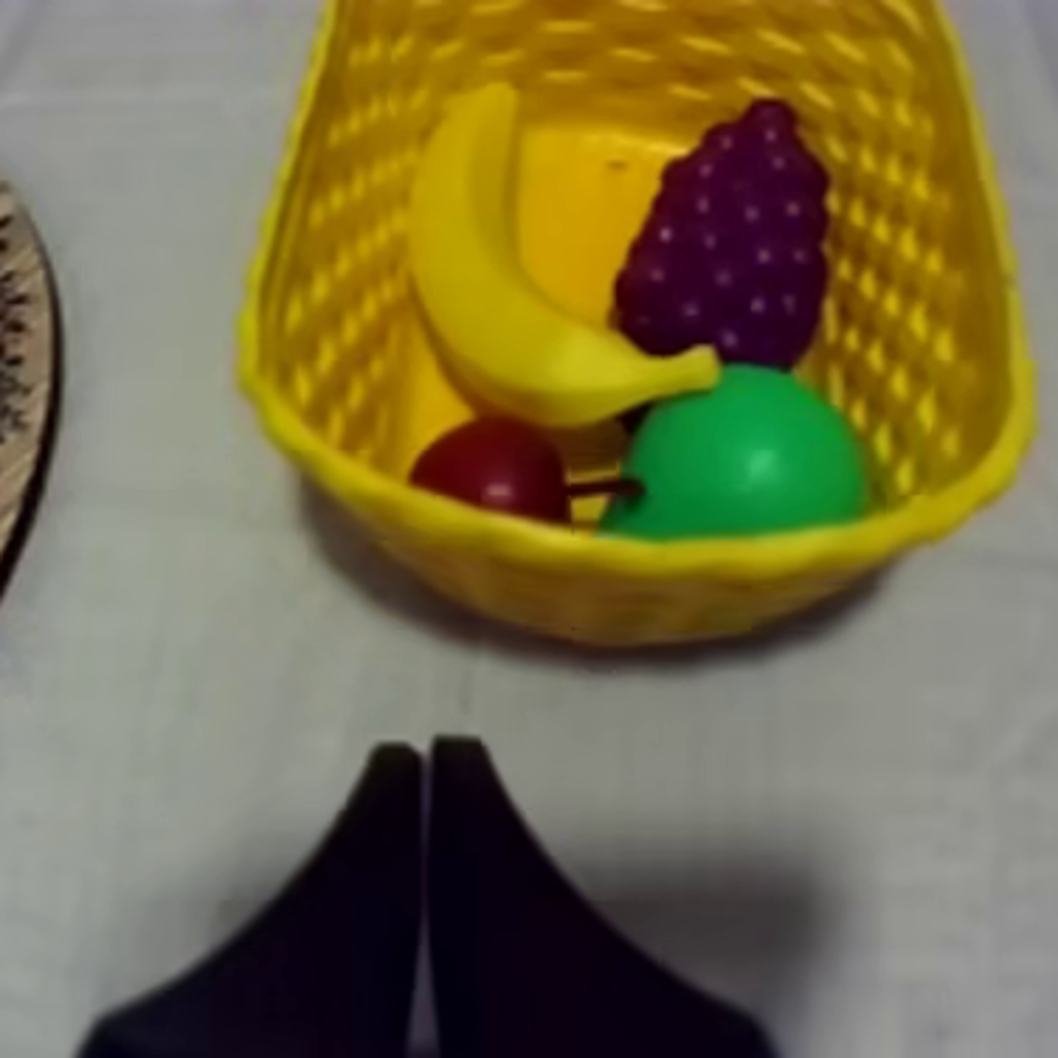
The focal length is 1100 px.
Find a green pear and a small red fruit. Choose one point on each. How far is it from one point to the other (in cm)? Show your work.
Green pear: pixel (735, 454), depth ≈ 28.0 cm
Small red fruit: pixel (491, 465), depth ≈ 28.3 cm
Gap across the image ≈ 6.4 cm
Depth gap = 28.3 - 28.0 = 0.3 cm
Total distance = √(gap across the image² + depth gap²) = √(6.4² + 0.3²) = 6.4 cm
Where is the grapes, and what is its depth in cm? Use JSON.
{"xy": [733, 237], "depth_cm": 31.2}
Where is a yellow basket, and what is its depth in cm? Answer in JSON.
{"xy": [673, 578], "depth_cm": 21.5}
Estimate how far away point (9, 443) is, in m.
0.327
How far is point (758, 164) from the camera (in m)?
0.324
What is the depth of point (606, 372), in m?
0.300
